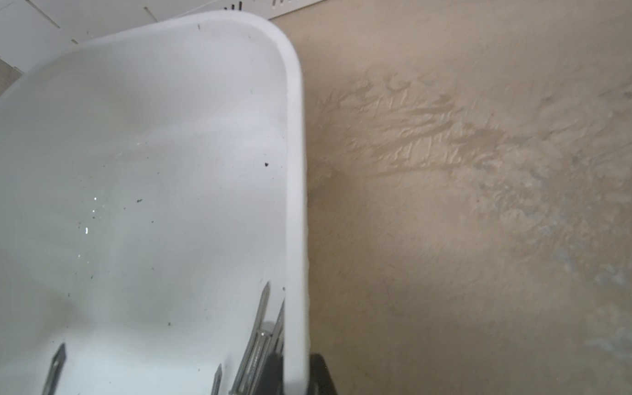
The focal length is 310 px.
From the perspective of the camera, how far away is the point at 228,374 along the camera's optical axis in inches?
5.56

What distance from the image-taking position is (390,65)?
183 mm

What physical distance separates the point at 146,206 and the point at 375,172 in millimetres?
141

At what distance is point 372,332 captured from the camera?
0.437 feet

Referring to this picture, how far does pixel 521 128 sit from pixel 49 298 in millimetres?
261

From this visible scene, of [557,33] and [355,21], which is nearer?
[557,33]

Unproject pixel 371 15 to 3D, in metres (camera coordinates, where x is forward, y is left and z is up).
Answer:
(0.202, -0.035, 0.109)

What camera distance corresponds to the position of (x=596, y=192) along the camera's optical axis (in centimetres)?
12.9

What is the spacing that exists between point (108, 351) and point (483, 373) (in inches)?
7.05

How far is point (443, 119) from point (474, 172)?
31mm

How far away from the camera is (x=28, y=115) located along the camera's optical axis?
0.539ft

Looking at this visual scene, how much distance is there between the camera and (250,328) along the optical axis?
0.146 m

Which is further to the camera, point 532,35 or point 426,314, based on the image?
point 532,35

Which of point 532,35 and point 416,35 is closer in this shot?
point 532,35

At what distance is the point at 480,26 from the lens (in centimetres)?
17.5

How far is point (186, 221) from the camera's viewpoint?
17.8cm

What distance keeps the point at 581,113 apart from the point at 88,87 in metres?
0.257

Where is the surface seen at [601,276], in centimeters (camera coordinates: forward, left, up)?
(11.9, -10.2, -2.7)

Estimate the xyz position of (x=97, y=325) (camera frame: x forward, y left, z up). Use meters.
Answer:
(0.166, 0.124, -0.067)

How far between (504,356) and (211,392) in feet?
0.402

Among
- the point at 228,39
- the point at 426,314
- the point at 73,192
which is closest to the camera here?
the point at 426,314

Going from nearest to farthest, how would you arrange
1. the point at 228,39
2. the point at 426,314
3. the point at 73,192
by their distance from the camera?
the point at 426,314 → the point at 228,39 → the point at 73,192

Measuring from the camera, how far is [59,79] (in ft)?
0.558
